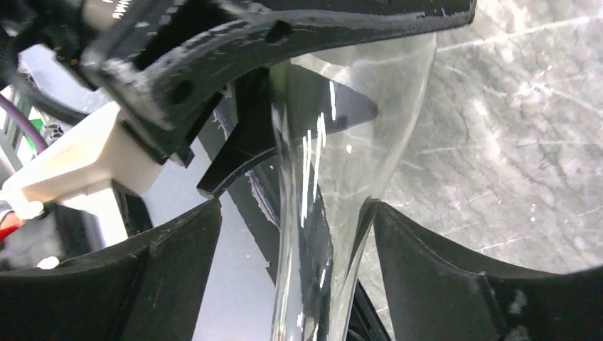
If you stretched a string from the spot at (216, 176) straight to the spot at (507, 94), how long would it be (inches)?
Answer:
8.0
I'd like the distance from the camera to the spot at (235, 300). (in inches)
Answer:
18.6
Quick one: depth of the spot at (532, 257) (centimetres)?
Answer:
23.7
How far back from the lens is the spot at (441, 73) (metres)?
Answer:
0.231
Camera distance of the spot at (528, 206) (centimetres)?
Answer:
22.7
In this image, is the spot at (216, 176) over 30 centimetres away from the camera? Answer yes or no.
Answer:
no
